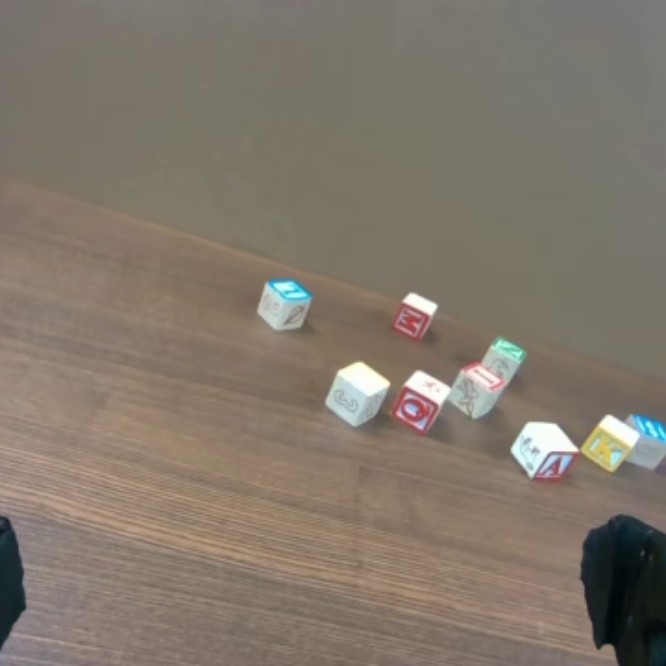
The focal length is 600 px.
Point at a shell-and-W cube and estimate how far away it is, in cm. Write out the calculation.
Pixel: (283, 306)
Endpoints: (277, 327), (292, 280)
Span in the image = sqrt((292 - 277)^2 + (327 - 280)^2) = 49 px
Physical span ≈ 4.2 cm
Depth = focal length * physical span / span in the image = 600 * 4.2 / 49 = 51.4 cm
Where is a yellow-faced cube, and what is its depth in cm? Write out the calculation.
Pixel: (613, 441)
Endpoints: (597, 463), (623, 423)
Span in the image = sqrt((623 - 597)^2 + (463 - 423)^2) = 48 px
Physical span ≈ 3.9 cm
Depth = focal length * physical span / span in the image = 600 * 3.9 / 48 = 48.8 cm
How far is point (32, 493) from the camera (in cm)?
29.1
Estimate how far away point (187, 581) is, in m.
0.28
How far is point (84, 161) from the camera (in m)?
0.59
